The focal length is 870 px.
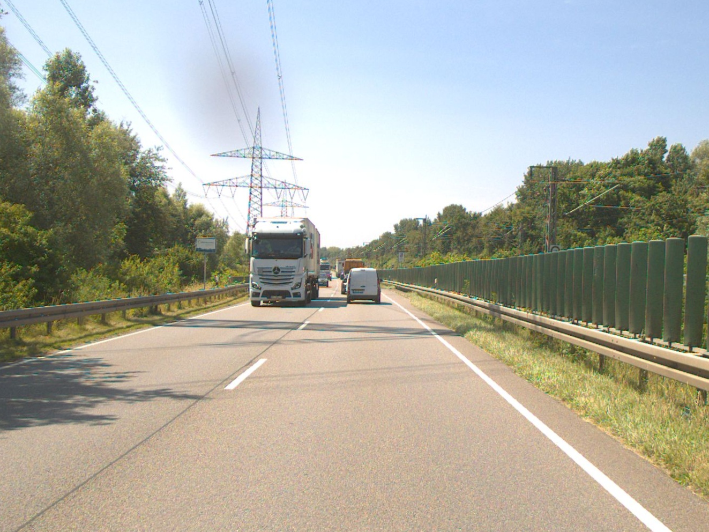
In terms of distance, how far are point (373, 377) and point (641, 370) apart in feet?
12.7

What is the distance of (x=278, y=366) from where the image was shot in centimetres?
1429

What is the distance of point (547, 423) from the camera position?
895 cm

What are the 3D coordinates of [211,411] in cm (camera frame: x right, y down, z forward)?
(-157, 153, 964)

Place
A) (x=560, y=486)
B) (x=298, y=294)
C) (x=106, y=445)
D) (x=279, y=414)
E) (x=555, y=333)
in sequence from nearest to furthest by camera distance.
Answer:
(x=560, y=486) → (x=106, y=445) → (x=279, y=414) → (x=555, y=333) → (x=298, y=294)

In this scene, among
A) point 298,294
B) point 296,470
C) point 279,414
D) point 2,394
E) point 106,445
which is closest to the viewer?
point 296,470

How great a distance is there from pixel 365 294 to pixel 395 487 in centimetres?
3692

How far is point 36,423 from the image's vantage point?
28.9 feet

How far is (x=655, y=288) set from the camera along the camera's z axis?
11.0 m

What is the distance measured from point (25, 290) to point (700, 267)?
60.1ft

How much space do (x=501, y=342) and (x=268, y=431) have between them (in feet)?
33.0

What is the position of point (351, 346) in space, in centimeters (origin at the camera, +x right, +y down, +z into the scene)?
(-5, 162, 1828)

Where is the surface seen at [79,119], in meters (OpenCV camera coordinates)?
(-14.04, -7.13, 44.84)

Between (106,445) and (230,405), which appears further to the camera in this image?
(230,405)

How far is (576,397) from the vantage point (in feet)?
34.6

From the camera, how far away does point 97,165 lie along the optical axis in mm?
43654

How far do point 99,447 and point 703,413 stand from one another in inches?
224

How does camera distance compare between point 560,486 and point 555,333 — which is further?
point 555,333

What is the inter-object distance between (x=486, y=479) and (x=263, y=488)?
1696 millimetres

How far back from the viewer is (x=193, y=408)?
32.2ft

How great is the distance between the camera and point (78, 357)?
15.7 metres

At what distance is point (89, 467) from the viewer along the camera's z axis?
6.85 meters

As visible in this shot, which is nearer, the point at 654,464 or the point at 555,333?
the point at 654,464
